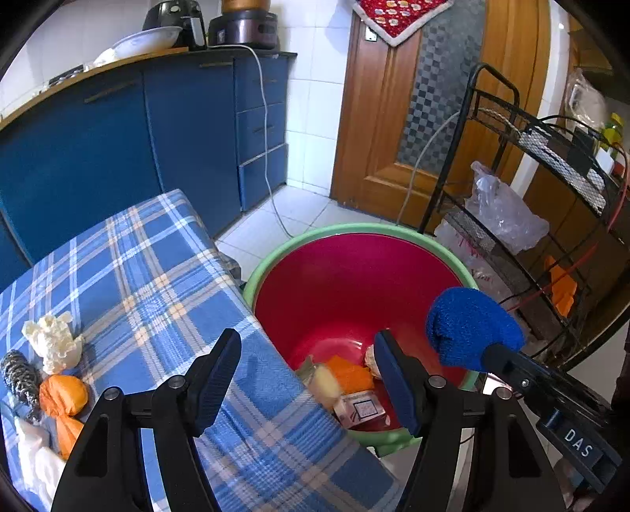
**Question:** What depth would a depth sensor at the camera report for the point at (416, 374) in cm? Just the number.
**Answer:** 7.9

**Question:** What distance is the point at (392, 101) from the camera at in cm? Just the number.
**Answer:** 79.1

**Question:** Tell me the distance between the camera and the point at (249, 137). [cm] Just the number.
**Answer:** 91.8

